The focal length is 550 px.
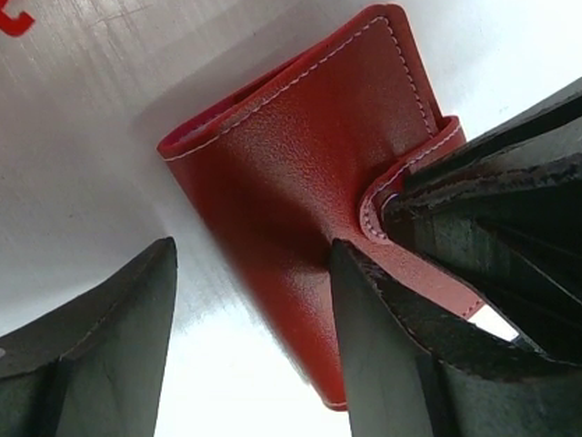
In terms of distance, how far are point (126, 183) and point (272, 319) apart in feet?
0.210

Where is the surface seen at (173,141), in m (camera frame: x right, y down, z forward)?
(-0.031, -0.020, 0.140)

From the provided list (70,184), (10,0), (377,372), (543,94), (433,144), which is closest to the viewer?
(10,0)

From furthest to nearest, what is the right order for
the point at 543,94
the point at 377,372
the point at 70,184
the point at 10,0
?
the point at 543,94
the point at 70,184
the point at 377,372
the point at 10,0

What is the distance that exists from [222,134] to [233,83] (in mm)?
14

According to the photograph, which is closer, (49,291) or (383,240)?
(49,291)

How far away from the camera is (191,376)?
0.569ft

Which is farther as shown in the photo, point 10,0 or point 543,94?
point 543,94

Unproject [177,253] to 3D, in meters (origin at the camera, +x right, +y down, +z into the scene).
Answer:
(-0.033, 0.010, 0.155)

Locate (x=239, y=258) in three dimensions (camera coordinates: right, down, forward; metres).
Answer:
(-0.016, 0.012, 0.159)

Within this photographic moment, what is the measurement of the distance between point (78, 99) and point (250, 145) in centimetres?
4.6

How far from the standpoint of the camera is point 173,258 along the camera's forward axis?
0.140 metres

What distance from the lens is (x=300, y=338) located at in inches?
7.01

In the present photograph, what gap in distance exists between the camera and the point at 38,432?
0.189ft

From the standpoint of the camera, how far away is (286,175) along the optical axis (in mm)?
155

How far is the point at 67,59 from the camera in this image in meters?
0.122

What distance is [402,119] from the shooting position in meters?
0.167

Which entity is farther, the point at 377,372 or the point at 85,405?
the point at 377,372

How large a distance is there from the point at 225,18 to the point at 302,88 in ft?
0.092

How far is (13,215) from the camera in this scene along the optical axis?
12.8 centimetres

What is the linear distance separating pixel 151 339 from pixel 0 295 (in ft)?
0.163

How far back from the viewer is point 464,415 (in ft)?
0.182

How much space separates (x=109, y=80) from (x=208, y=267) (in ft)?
0.203
